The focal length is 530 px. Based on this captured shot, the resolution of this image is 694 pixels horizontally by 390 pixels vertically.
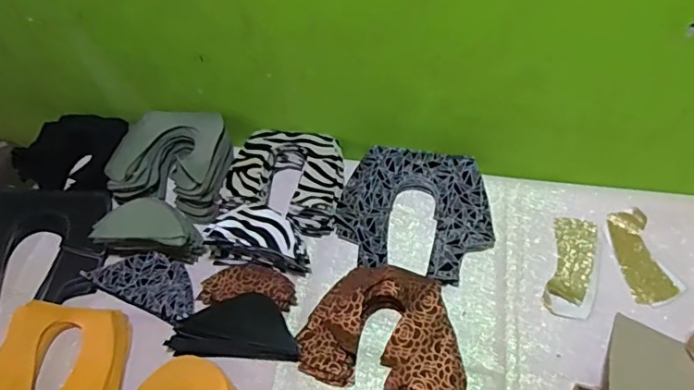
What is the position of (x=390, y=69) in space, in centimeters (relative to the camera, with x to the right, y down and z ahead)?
(5.5, -15.8, 66.9)

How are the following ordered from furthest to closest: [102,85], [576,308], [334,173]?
[102,85] → [334,173] → [576,308]

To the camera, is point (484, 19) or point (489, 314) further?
point (489, 314)

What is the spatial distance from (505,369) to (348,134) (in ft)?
1.22

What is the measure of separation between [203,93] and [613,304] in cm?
59.3

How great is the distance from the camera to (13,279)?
2.333 ft

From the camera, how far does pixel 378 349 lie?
2.058 feet

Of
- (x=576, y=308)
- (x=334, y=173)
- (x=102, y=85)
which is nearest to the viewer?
(x=576, y=308)

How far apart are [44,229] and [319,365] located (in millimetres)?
444

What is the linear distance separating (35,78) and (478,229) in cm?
68.7

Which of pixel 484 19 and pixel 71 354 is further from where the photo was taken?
pixel 71 354

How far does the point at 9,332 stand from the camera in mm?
638

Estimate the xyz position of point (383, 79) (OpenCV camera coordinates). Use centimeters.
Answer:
(4.7, -15.0, 68.7)

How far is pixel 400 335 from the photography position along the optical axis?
1.993ft

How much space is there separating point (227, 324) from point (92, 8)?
454 millimetres

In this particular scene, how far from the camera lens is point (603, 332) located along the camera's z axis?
2.046 feet

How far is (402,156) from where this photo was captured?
29.50 inches

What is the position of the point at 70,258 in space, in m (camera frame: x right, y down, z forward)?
(-0.366, 0.084, 0.704)

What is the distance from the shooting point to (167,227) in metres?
0.65

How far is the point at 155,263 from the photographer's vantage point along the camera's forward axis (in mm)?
691

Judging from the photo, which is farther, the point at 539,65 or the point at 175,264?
the point at 175,264

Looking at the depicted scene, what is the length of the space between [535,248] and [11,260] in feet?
2.31

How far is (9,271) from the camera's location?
0.72 metres
